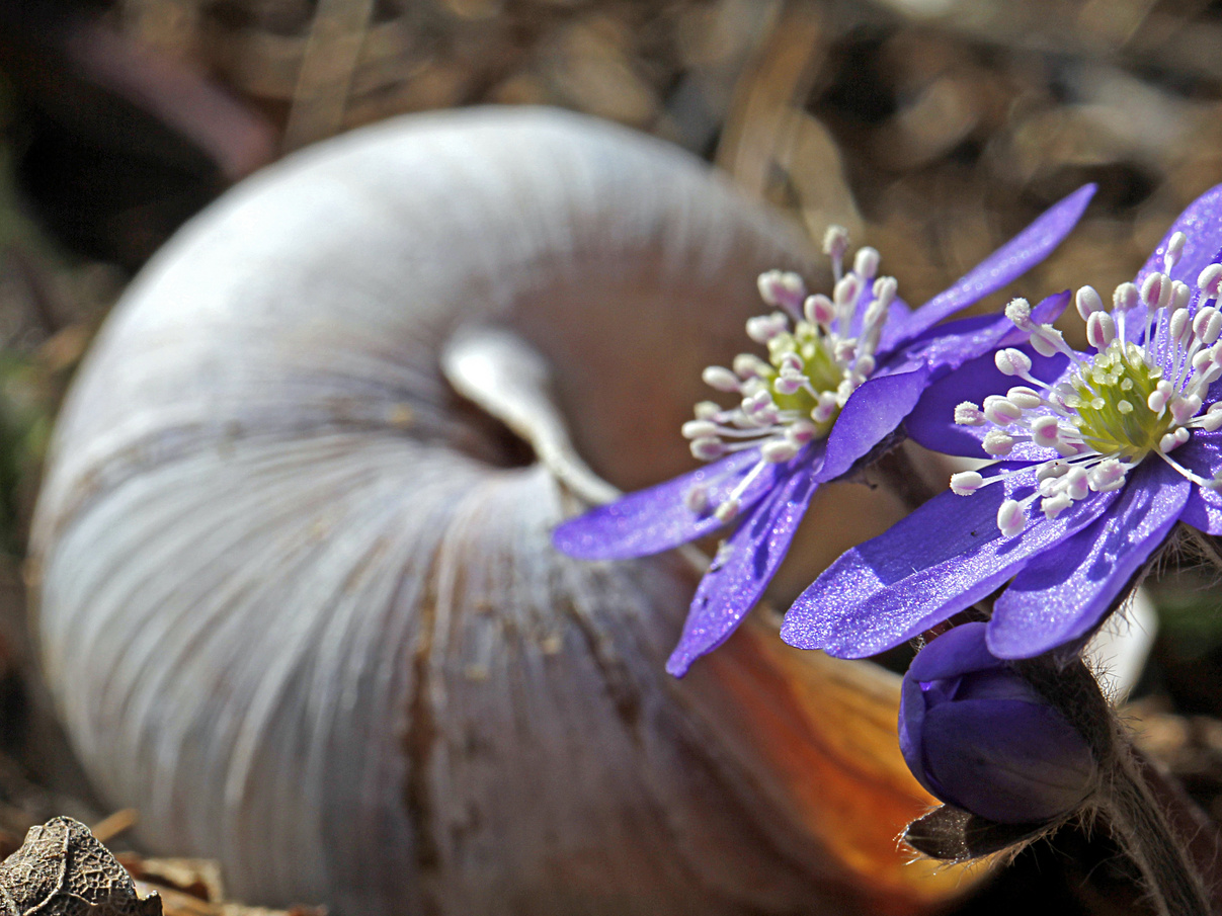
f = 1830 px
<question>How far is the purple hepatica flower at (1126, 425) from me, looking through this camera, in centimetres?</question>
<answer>6.1 centimetres</answer>
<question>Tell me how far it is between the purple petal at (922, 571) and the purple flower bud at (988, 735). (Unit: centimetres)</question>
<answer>0.6 centimetres</answer>
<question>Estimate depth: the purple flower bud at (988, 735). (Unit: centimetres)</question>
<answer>5.6 centimetres</answer>
